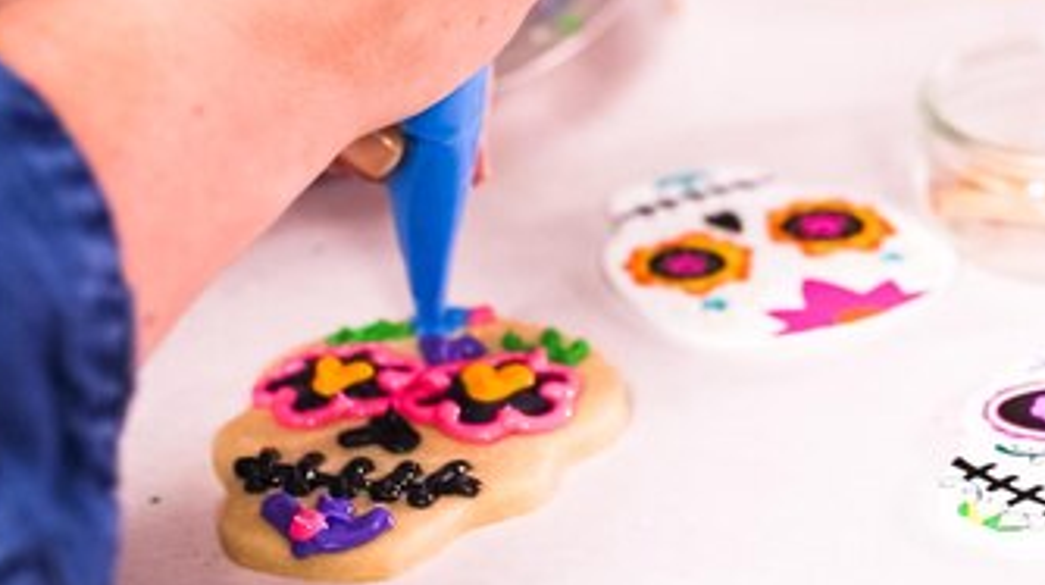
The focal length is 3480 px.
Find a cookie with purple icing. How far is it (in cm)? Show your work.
Location: (405, 442)
Endpoints: (223, 505), (614, 373)
Size in pixels = √((614 − 223)² + (505 − 373)²) = 413 px
Physical size ≈ 8.8 cm
Distance from the camera = focal length × physical size ÷ size in pixels = 3480 × 8.8 ÷ 413 = 74.2 cm
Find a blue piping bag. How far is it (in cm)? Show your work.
Location: (436, 195)
Endpoints: (417, 333), (464, 82)
Size in pixels = √((464 − 417)² + (333 − 82)²) = 255 px
Physical size ≈ 5.4 cm
Distance from the camera = focal length × physical size ÷ size in pixels = 3480 × 5.4 ÷ 255 = 73.7 cm
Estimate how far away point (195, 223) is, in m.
0.61
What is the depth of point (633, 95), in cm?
92.5
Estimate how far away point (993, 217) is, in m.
0.83
